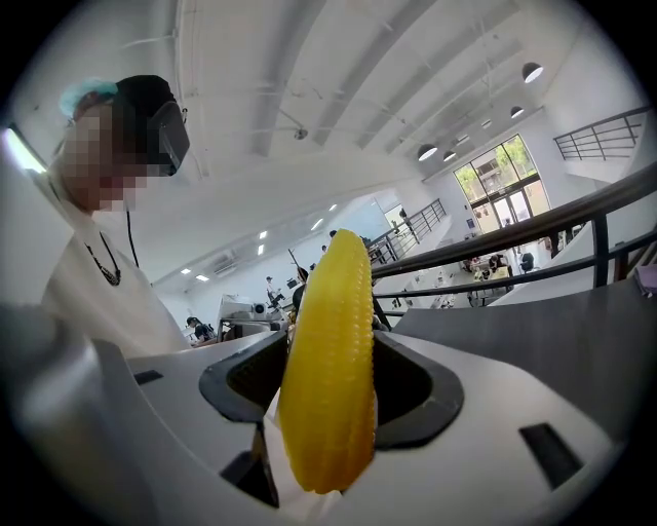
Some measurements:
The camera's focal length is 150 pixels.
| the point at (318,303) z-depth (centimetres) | 8 |
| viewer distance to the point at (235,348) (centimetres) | 6 |
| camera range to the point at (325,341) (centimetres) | 7 |
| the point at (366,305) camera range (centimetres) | 8 |
